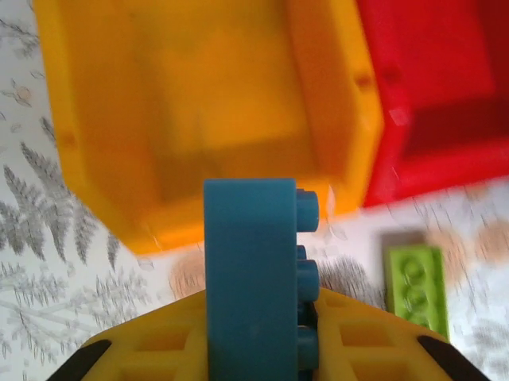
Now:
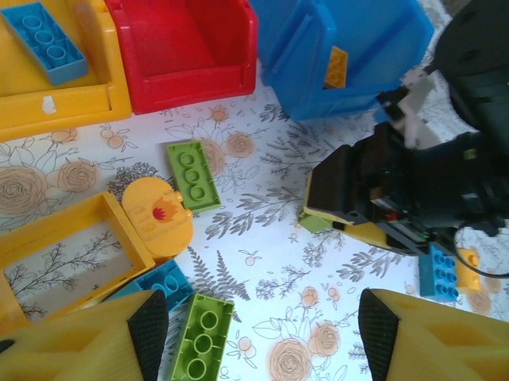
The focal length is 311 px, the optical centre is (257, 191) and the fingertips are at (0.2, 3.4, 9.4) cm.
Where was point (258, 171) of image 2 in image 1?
out of view
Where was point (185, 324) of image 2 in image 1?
out of view
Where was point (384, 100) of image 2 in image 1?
out of view
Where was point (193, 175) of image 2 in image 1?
[418, 296]
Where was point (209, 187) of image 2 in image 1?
[436, 316]
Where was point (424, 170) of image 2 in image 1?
out of view
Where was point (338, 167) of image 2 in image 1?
out of view
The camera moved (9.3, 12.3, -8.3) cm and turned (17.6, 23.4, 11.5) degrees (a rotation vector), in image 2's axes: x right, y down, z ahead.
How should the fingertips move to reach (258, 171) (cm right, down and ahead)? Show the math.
Match in image 1: out of view, so can't triangulate
Depth by eye ~ 31.0 cm
Right of the camera = (x - centre x) * depth / focal length = (258 - 257) * 31.0 / 311 = 0.1 cm
Down from the camera = (y - centre y) * depth / focal length = (171 - 191) * 31.0 / 311 = -2.0 cm
Offset = (right, down, depth) - fingertips = (0.1, -2.0, 31.0) - (0.2, 3.4, 9.4) = (-0.1, -5.4, 21.6) cm
Between the fingers? no
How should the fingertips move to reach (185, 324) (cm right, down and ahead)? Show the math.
Match in image 1: out of view, so can't triangulate
Depth by eye ~ 22.0 cm
Right of the camera = (x - centre x) * depth / focal length = (185 - 257) * 22.0 / 311 = -5.1 cm
Down from the camera = (y - centre y) * depth / focal length = (324 - 191) * 22.0 / 311 = 9.4 cm
Offset = (right, down, depth) - fingertips = (-5.1, 9.4, 22.0) - (0.2, 3.4, 9.4) = (-5.3, 6.0, 12.6) cm
Between the fingers? no
